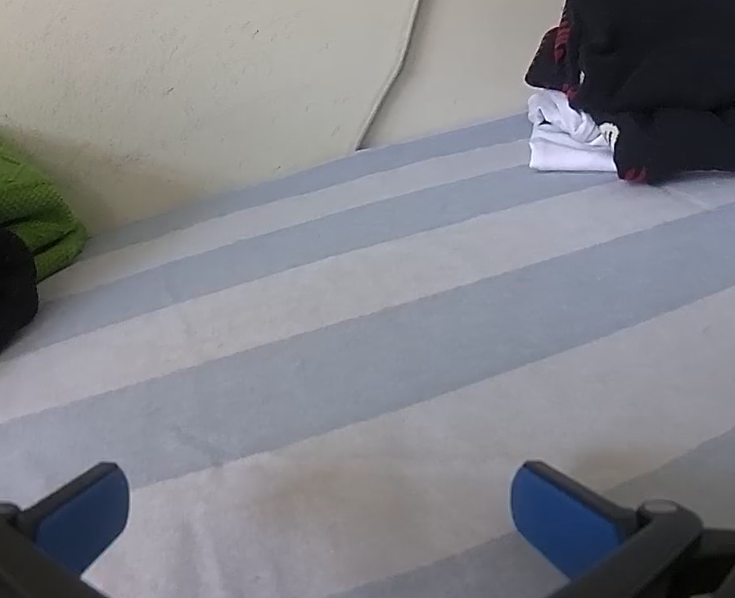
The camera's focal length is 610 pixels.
**Given 30 centimeters, is the blue-and-white striped sheet @ column 393, row 337 nearer the camera than that?**
Yes.

**Where along the depth axis is pixel column 669, row 77, counting from the camera (cm)? No need to be exact.**
28 centimeters.

**Nearer to camera: pixel column 387, row 109, or pixel column 10, row 47?**
Pixel column 10, row 47.

**What's the as-the-crow-flies distance from pixel column 259, row 212 to the blue-and-white striped sheet @ column 393, row 337 (cm)? No need to be exact.**
19 centimeters.

**Which of these two is further from the camera: pixel column 448, row 494, pixel column 259, row 212?**
Pixel column 259, row 212.

**How far from pixel column 263, row 126 is pixel column 448, row 494 (cm)? No need to be exact.**
35 centimeters.

